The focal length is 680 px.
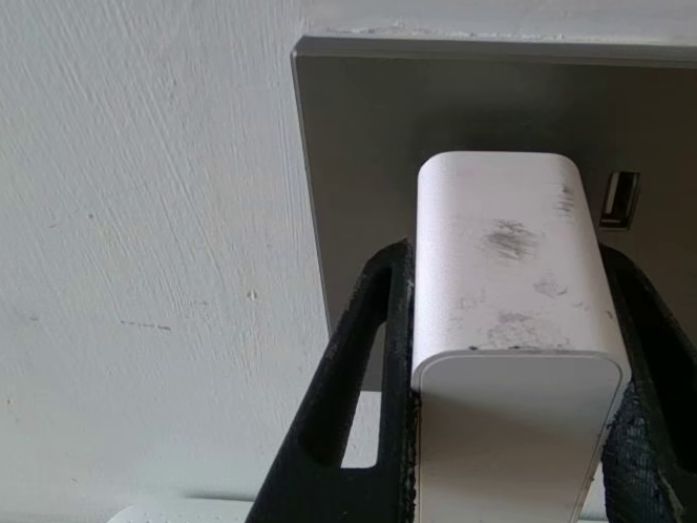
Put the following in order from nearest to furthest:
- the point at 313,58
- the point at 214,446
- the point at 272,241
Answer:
the point at 313,58 < the point at 272,241 < the point at 214,446

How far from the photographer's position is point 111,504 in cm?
24.0

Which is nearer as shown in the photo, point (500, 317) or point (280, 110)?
point (500, 317)

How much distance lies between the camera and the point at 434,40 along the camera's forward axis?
0.369ft

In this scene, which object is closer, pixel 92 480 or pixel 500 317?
pixel 500 317

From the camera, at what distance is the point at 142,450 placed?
21.5 cm

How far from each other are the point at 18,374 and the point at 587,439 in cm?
16.3

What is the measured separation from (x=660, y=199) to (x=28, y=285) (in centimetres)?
14.5

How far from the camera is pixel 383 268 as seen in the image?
117 mm

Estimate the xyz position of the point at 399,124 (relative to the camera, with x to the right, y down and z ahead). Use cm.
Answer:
(0.9, -2.3, 11.8)

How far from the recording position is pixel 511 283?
9.5cm

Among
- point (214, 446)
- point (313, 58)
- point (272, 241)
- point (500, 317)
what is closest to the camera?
point (500, 317)

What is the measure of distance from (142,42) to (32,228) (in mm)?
58

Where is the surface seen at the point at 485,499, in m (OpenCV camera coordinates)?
(0.023, 0.040, 0.112)

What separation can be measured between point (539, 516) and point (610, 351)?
0.043 m

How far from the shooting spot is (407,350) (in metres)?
0.097

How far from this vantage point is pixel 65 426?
0.213 meters

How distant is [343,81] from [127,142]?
0.168 ft

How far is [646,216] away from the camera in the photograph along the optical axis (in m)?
0.121

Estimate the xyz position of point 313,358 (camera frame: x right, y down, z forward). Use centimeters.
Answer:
(-0.8, 2.5, 17.5)

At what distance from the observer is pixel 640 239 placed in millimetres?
124

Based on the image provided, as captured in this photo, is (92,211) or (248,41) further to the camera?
(92,211)

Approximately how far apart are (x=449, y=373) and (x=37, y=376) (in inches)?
5.84
